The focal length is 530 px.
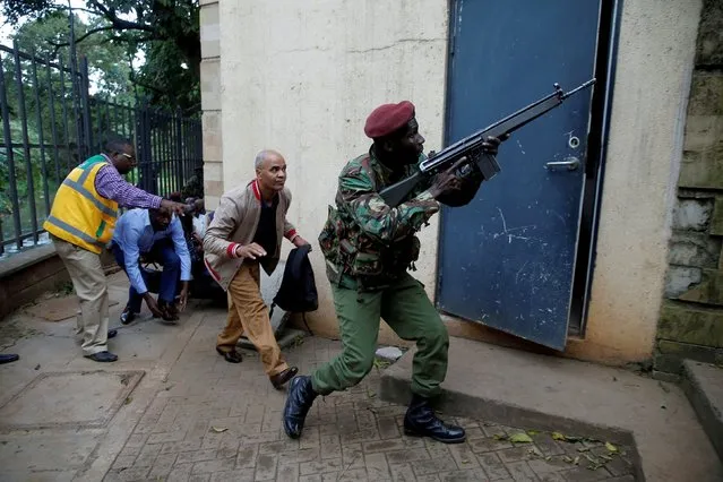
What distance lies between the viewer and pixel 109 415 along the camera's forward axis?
130 inches

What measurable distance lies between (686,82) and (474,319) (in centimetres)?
199

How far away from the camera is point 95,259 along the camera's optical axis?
13.6 feet

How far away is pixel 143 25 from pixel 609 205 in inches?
482

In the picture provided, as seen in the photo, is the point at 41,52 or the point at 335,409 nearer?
the point at 335,409

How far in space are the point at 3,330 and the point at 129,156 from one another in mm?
2016

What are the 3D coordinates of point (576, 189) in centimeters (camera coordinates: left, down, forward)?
(-134, -32, 329)

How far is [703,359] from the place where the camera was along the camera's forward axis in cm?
318

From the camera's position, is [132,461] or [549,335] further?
[549,335]

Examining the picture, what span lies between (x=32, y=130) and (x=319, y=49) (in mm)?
3461

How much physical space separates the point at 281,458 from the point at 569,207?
229cm

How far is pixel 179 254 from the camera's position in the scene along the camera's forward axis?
502cm

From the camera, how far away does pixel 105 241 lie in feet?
13.9

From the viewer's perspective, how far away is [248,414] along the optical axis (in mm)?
3305

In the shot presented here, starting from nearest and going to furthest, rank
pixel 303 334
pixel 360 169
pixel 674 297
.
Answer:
pixel 360 169
pixel 674 297
pixel 303 334

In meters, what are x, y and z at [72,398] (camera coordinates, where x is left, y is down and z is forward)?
(1.93, 1.06, 3.52)

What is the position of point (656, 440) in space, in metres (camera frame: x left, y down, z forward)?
(-1.49, 1.01, 2.66)

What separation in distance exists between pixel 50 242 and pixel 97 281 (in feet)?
7.25

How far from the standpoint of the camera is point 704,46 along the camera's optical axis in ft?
9.71

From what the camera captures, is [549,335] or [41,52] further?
[41,52]

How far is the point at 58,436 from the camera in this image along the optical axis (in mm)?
3080

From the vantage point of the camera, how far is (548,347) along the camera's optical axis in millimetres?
3631

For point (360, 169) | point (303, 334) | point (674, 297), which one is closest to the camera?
point (360, 169)
